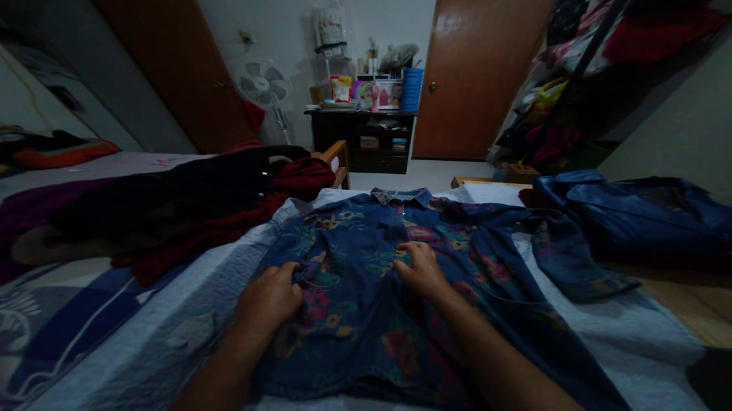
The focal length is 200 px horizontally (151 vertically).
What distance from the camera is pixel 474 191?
0.69 metres

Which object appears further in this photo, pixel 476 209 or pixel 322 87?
pixel 322 87

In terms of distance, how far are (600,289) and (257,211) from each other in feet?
2.16

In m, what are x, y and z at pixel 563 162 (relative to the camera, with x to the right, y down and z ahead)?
(1.376, -0.401, 1.364)

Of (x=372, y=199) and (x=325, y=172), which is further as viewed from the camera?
(x=372, y=199)

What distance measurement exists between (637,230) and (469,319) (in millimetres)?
400

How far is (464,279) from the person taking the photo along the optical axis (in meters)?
0.42

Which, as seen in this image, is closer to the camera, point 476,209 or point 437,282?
point 437,282

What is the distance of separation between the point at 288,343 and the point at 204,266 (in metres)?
0.21

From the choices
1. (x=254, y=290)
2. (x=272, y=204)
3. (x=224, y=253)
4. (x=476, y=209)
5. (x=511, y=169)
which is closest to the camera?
(x=254, y=290)

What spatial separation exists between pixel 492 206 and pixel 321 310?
0.50 meters

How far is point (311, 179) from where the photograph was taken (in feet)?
1.80

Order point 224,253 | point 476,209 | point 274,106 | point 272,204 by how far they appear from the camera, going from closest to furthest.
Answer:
point 224,253 < point 272,204 < point 476,209 < point 274,106

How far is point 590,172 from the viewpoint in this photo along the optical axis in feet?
1.63

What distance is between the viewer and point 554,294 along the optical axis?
345 millimetres

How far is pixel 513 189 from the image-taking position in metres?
0.68

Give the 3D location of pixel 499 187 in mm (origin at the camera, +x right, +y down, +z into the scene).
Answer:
(474, -84, 702)

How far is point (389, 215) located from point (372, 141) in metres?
1.48

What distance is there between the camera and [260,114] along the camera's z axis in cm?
227.3

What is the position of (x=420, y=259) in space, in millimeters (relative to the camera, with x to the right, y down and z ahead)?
(94, 123, 341)

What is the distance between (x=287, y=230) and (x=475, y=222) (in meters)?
0.48

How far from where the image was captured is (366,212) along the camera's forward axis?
0.63m

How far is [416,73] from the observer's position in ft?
4.46
